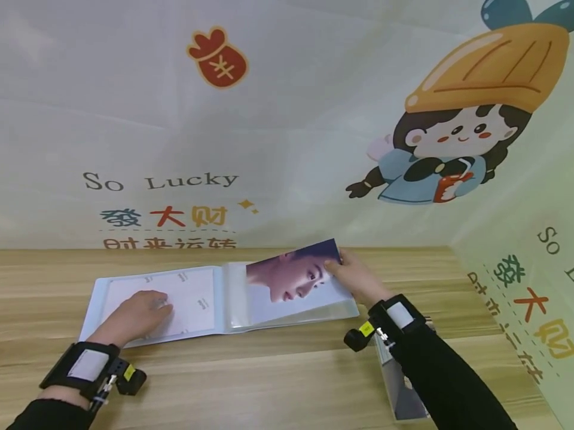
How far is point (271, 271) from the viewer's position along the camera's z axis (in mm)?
570

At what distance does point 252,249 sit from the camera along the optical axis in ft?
2.222

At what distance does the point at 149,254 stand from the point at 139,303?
0.205 metres

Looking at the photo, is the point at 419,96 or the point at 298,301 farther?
the point at 298,301

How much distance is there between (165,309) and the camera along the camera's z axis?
1.590ft

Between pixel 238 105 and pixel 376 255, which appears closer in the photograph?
pixel 238 105

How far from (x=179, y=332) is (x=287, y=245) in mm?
269

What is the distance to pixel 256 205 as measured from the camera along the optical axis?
1.838ft

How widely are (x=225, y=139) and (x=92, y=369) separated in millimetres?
336

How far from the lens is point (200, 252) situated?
2.150 feet

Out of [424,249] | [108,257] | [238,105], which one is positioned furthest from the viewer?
[424,249]

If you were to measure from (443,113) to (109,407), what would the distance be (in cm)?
65.4

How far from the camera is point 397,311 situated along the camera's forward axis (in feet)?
1.339

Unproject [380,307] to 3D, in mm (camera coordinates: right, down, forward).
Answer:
(131, 145, 425)

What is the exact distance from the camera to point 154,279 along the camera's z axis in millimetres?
590

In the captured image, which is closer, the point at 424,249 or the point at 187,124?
the point at 187,124

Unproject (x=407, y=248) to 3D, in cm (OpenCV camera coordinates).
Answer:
(27.7, 8.7, 69.6)

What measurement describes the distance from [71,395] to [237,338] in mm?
240

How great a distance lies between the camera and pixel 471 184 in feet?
1.851

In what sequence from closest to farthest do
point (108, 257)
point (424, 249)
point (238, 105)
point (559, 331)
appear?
point (238, 105) → point (559, 331) → point (108, 257) → point (424, 249)

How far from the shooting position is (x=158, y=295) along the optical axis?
51.4cm

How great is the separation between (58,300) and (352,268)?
1.650 ft

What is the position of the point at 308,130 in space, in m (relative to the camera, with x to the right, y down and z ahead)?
(0.030, -0.128, 0.421)
